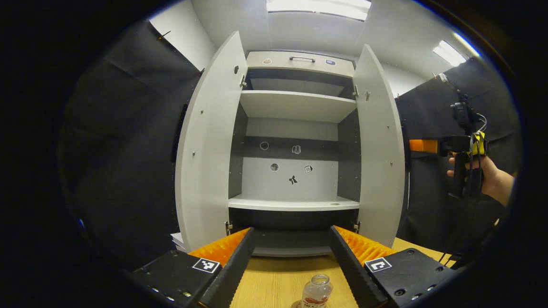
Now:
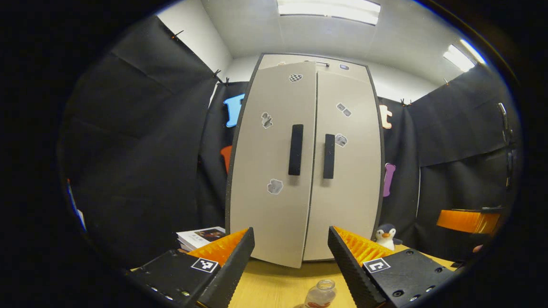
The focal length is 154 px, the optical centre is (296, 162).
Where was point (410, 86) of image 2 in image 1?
[397, 80]
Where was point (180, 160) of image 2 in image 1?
[168, 162]
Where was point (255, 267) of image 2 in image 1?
[252, 264]
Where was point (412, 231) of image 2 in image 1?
[405, 222]
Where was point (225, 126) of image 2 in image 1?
hidden
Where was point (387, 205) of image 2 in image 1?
hidden
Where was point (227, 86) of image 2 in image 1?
hidden
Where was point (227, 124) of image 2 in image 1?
hidden
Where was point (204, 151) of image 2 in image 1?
hidden
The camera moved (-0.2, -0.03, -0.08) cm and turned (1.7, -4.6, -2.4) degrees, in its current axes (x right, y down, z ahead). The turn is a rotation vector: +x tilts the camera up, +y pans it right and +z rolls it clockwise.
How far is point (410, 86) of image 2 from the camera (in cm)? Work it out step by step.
In image 1: (397, 80)
Lens distortion: too large to triangulate
Depth ≈ 156.1 cm
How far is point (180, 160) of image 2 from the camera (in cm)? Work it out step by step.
In image 1: (168, 162)
Lens distortion: too large to triangulate
Depth ≈ 82.7 cm
